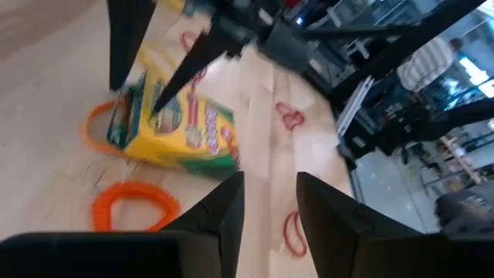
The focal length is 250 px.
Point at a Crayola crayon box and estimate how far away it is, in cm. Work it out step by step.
Pixel: (184, 140)
Endpoints: (124, 107), (237, 153)
Apparent span = √((237 - 124)² + (153 - 107)²) = 122 px
Physical span ≈ 10.2 cm
Depth = focal length × physical span / apparent span = 250 × 10.2 / 122 = 20.9 cm
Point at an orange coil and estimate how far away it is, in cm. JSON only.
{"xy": [129, 189], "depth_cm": 17.4}
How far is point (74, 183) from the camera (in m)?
0.156
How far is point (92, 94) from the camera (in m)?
0.198
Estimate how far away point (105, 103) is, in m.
0.201
